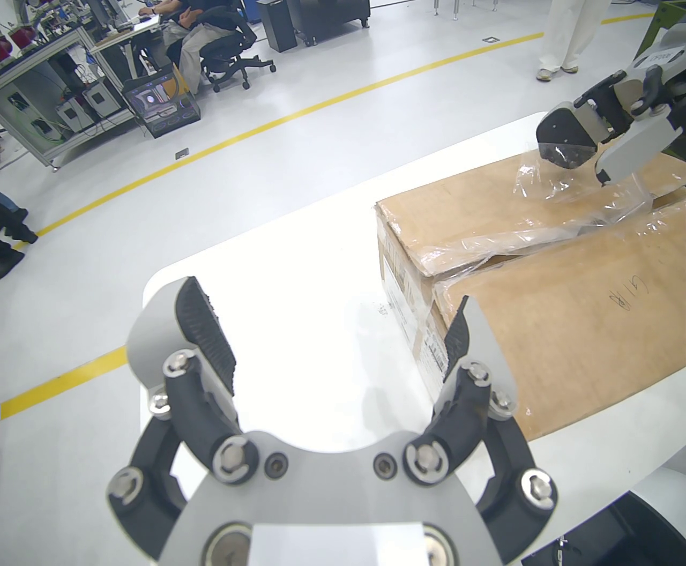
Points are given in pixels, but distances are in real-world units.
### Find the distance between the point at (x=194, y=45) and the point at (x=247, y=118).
About 96.9 cm apart.

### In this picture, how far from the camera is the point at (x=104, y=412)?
Roughly 107.3 cm from the viewpoint.

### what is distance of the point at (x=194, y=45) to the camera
Roughly 230.6 cm from the viewpoint.

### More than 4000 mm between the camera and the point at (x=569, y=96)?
no

